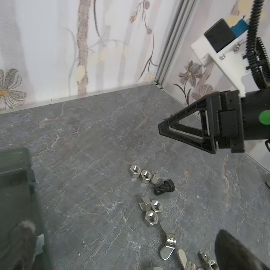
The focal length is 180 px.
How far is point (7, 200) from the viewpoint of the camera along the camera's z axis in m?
0.269

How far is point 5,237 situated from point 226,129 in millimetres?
311

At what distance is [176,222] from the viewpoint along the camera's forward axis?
1.120ft

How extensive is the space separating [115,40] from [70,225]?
50.0 cm

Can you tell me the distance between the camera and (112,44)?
0.556m

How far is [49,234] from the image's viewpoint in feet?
0.849

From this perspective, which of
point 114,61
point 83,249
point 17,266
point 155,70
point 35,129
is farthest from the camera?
point 155,70

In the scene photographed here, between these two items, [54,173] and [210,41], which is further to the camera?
[54,173]

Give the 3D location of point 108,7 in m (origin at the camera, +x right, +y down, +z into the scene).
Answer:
(-0.073, -0.320, 0.475)

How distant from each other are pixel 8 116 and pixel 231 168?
57.2cm

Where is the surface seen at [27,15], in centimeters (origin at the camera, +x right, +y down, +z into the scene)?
(-22.1, -23.0, 35.2)

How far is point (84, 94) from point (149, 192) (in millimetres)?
367

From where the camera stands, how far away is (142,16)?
579 millimetres

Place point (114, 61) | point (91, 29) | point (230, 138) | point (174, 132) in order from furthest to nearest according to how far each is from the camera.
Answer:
1. point (114, 61)
2. point (91, 29)
3. point (174, 132)
4. point (230, 138)

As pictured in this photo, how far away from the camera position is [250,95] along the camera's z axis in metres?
0.215

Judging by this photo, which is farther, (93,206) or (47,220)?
(93,206)

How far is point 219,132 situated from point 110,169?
233mm

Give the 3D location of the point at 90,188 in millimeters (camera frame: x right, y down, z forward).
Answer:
(-84, 93, 330)

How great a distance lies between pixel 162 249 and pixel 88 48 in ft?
1.595

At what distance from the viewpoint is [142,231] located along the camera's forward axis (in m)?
0.308

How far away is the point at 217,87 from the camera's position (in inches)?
25.65

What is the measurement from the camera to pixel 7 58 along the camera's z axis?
36.7 cm

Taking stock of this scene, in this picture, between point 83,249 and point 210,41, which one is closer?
point 210,41
